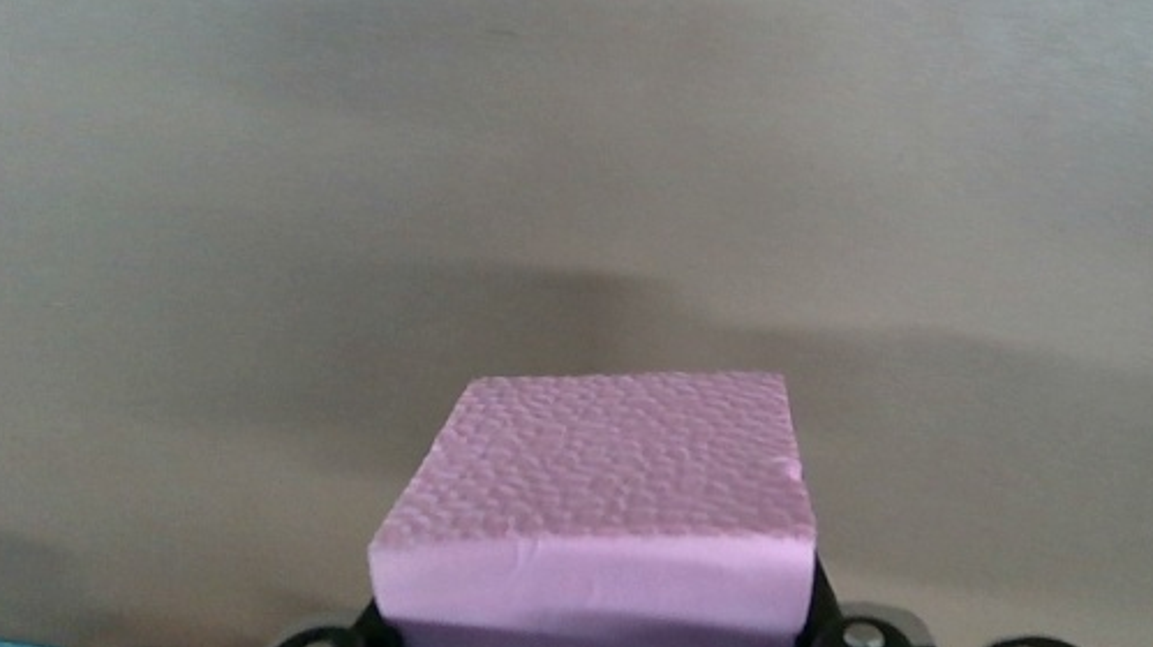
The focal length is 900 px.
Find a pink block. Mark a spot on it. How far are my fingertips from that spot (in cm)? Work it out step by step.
Where the fingertips would meet: pixel (616, 548), depth ≈ 16.4 cm
Pink block: pixel (590, 555), depth ≈ 11.1 cm
Ahead = object depth − fingertip depth = 11.1 − 16.4 = -5.3 cm
Right of the fingertips ≈ 0.0 cm
Down from the fingertips ≈ -1.8 cm
Total distance = √(ahead² + right² + down²) = √((-5.3)² + 0.0² + (-1.8)²) = 5.6 cm
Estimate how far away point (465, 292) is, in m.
0.251
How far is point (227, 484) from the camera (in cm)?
27.5
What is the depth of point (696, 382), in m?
0.161
